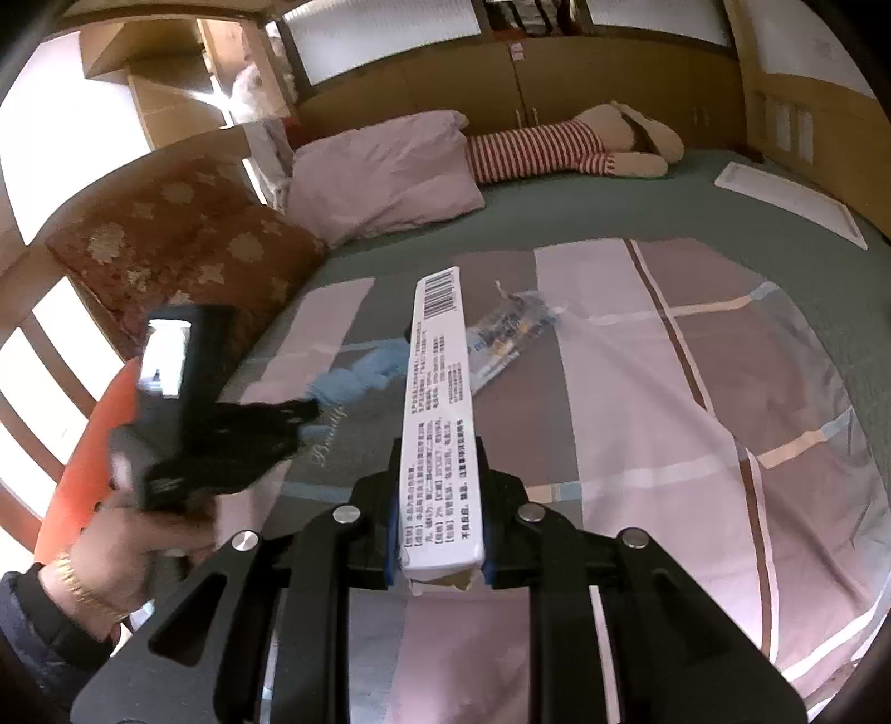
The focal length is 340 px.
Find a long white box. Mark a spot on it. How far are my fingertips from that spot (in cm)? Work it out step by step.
Where the fingertips would meet: at (444, 456), depth ≈ 12.9 cm
Long white box: at (440, 401), depth ≈ 10.4 cm
Forward = object depth - fingertip depth = 10.4 - 12.9 = -2.5 cm
Right of the fingertips ≈ -0.1 cm
Down from the fingertips ≈ -2.4 cm
Total distance = sqrt(forward^2 + right^2 + down^2) = sqrt((-2.5)^2 + (-0.1)^2 + (-2.4)^2) = 3.5 cm
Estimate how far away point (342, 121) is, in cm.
101.6
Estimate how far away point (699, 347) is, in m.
0.28
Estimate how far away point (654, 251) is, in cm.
41.4
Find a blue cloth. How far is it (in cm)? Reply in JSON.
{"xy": [362, 373], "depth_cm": 29.6}
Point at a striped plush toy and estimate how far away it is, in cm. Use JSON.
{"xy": [546, 145], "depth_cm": 75.8}
